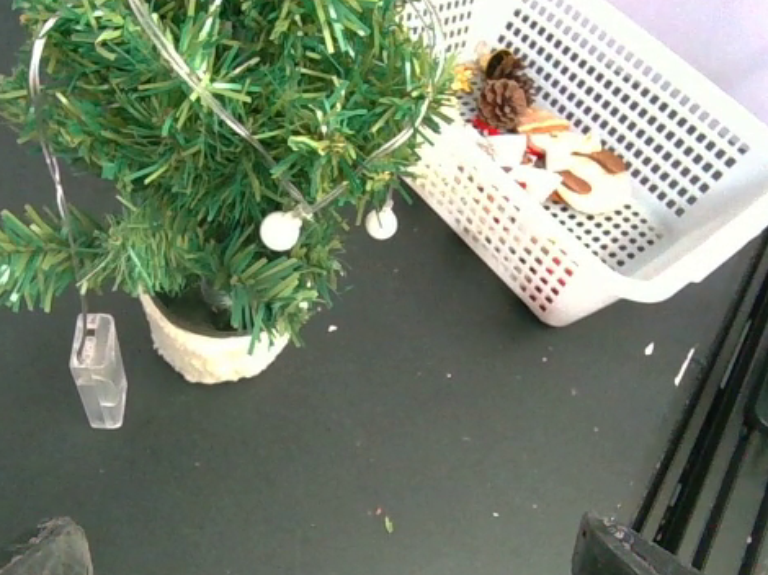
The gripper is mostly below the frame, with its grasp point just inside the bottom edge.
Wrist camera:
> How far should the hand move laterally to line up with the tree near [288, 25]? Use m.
0.017 meters to the left, more or less.
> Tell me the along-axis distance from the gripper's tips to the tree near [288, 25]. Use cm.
Still 16.4 centimeters.
